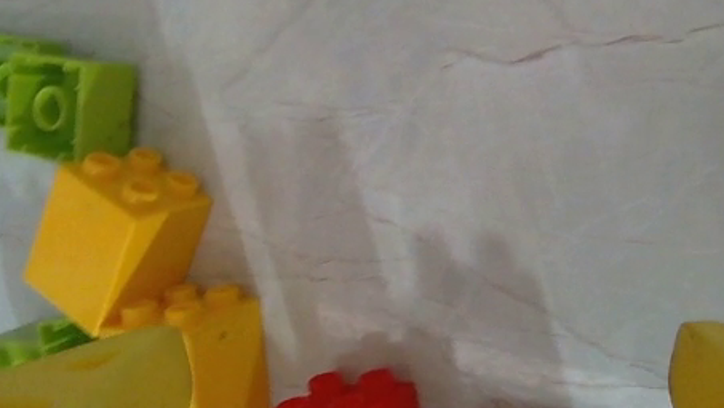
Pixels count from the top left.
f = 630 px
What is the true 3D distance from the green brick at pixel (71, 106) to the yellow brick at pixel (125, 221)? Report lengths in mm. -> 46 millimetres
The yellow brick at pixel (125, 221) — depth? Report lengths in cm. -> 16.7 centimetres
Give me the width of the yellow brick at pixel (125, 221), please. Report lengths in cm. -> 4.3 centimetres
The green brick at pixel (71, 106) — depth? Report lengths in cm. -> 18.8 centimetres
